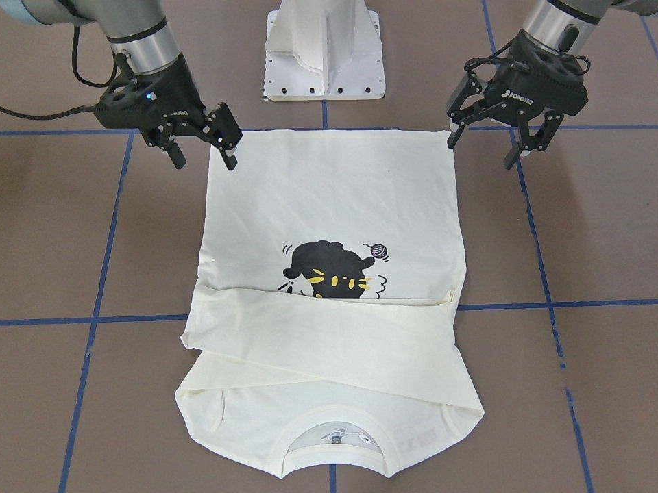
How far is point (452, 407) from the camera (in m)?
0.765
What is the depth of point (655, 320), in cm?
85.2
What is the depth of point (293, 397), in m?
0.770
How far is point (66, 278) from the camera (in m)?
0.842
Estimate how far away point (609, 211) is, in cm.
94.7
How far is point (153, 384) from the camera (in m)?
0.774
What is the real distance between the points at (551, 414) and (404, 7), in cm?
97.0
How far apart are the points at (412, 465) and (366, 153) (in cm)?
59.1
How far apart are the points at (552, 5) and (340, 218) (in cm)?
50.4
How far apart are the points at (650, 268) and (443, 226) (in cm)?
39.7
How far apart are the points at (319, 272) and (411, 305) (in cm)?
17.6
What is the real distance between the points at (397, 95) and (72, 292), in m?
0.750
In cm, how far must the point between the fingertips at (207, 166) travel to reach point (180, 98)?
13.4
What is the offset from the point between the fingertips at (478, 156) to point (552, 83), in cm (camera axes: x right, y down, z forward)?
3.7, -4.5, -17.3
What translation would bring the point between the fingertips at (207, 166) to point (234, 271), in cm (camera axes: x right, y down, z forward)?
1.1, 16.7, 11.6
